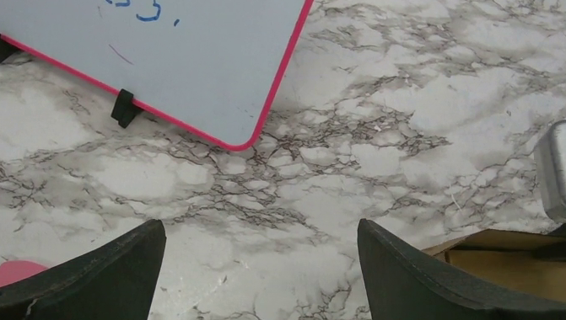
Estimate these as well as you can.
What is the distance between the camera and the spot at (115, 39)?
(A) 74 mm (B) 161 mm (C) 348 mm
(C)
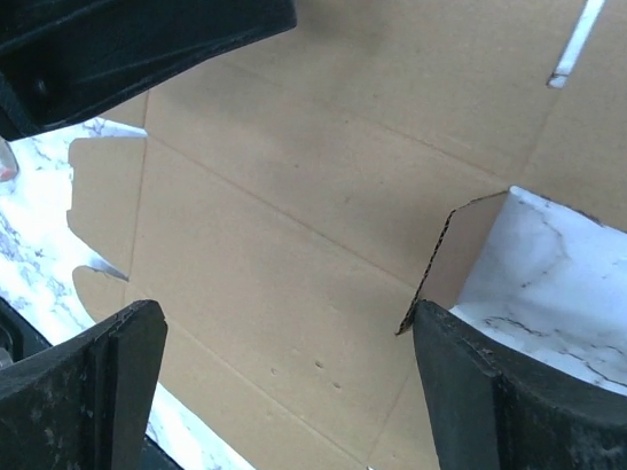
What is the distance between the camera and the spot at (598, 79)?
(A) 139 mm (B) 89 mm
(A)
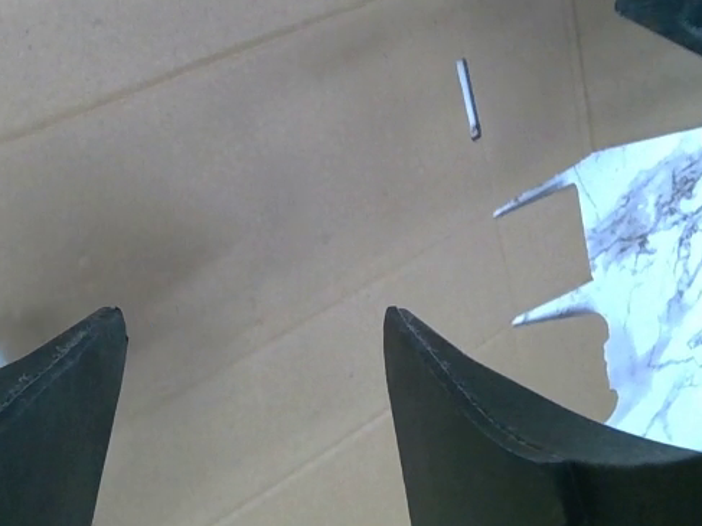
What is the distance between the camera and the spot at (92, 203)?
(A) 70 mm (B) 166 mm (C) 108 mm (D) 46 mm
(B)
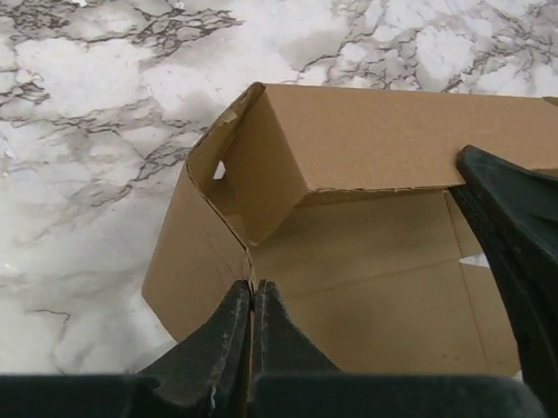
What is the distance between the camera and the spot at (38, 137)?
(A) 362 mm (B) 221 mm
(B)
